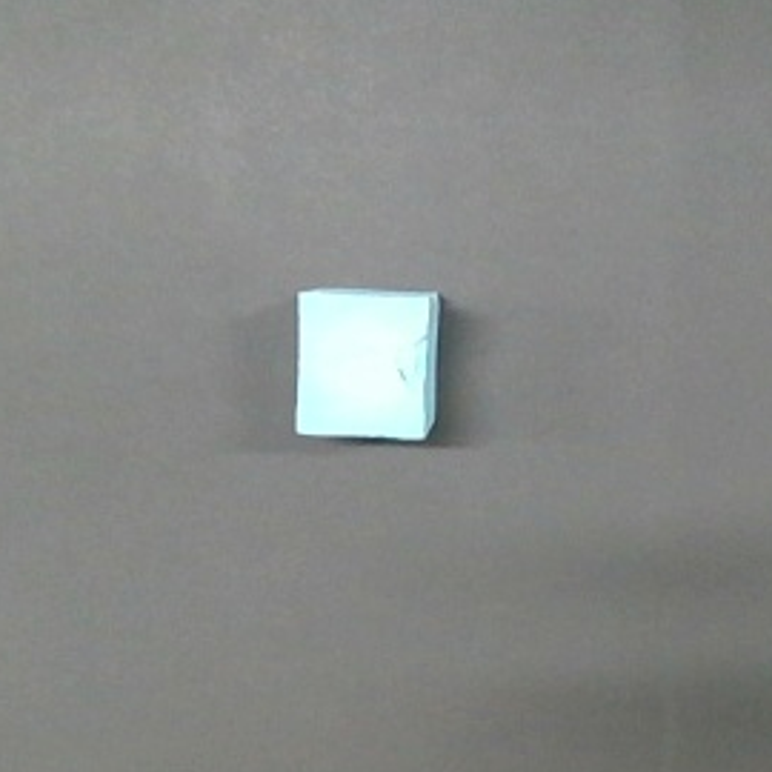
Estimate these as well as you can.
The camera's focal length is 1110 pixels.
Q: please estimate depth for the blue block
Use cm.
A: 48.1cm
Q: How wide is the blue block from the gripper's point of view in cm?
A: 6.0cm
